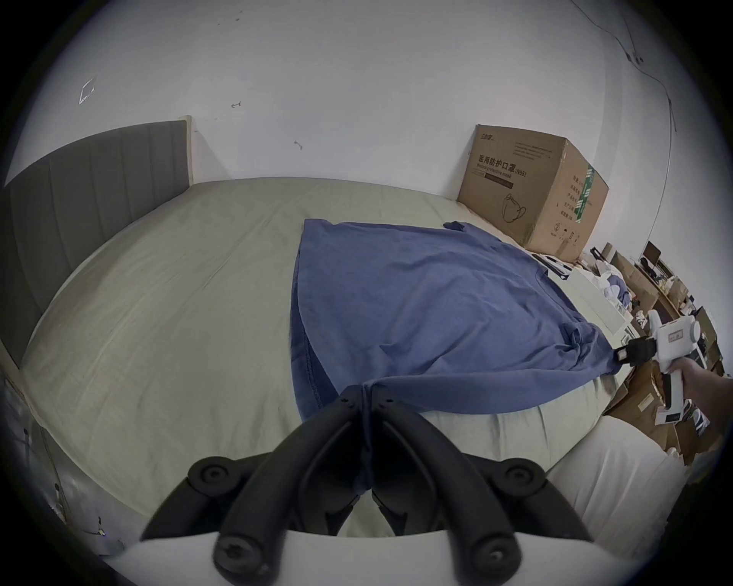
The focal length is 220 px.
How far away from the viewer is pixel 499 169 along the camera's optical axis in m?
0.79

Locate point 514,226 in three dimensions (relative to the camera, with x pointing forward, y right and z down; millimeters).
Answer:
(759, 628, -290)

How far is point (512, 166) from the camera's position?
28.19 inches

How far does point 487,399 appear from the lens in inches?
6.63

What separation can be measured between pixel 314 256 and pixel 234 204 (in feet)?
1.39

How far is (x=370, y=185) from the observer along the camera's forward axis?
0.95 metres

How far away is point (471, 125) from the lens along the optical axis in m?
0.88

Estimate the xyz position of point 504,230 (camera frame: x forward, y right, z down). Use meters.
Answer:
(0.813, 0.614, -0.284)

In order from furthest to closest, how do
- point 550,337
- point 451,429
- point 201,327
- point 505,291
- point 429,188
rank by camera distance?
1. point 429,188
2. point 505,291
3. point 550,337
4. point 201,327
5. point 451,429

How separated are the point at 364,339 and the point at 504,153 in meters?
1.09

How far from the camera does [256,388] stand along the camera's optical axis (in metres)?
0.17

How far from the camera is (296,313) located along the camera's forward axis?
0.26 metres

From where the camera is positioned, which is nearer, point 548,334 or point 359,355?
point 359,355

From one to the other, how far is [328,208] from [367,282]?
36.3 cm

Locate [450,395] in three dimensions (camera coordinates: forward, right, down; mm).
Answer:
(163, 72, 87)

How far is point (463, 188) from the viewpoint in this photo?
109.7 cm

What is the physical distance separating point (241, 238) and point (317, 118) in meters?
0.82

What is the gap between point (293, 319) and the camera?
0.25 meters

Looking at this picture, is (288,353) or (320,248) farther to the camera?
(320,248)

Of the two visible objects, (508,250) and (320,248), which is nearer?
(320,248)

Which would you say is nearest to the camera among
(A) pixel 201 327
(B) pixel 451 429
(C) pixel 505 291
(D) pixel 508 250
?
(B) pixel 451 429

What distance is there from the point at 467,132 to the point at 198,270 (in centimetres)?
135.5

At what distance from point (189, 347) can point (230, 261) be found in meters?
0.18
